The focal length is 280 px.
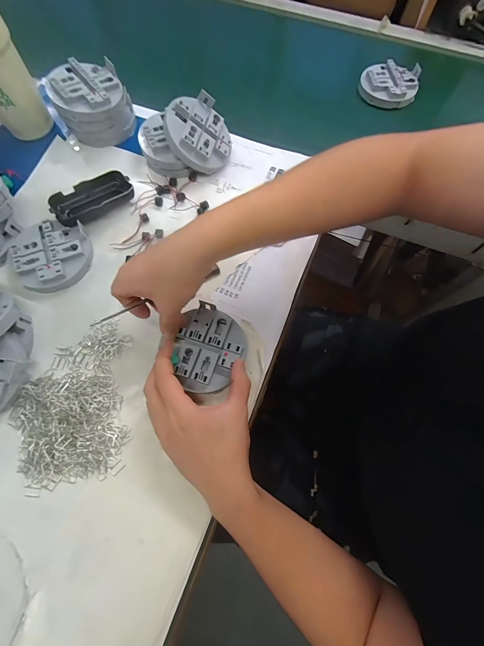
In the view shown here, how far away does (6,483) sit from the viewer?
0.297m

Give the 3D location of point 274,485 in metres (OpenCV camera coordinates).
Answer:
(0.048, 0.238, 0.409)

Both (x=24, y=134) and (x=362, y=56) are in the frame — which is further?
(x=362, y=56)

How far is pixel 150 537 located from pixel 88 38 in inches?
56.98

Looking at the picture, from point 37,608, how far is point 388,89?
2.777ft

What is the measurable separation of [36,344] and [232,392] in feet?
0.845

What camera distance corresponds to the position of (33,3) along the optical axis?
86.7 centimetres

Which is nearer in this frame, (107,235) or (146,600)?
(146,600)

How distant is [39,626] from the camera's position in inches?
9.83

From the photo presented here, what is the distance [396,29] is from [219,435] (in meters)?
0.851

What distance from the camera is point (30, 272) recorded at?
0.359 metres

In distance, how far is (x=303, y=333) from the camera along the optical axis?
0.512 m

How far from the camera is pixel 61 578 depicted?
26.6 centimetres

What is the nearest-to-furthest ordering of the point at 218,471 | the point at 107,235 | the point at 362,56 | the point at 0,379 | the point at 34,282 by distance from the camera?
the point at 218,471 → the point at 0,379 → the point at 34,282 → the point at 107,235 → the point at 362,56

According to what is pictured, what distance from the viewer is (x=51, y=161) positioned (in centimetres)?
43.4

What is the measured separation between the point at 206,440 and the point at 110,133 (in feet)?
1.560

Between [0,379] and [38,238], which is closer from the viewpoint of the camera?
[0,379]

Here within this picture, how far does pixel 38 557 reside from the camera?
274 millimetres

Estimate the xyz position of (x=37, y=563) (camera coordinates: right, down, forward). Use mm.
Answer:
(-200, 235, 272)

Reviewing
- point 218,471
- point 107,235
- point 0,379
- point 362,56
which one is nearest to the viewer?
point 218,471

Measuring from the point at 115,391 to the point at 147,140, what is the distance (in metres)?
0.360

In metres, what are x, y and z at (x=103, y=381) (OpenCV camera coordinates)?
(-0.164, 0.070, 0.330)

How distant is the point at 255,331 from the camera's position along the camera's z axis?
0.355 metres
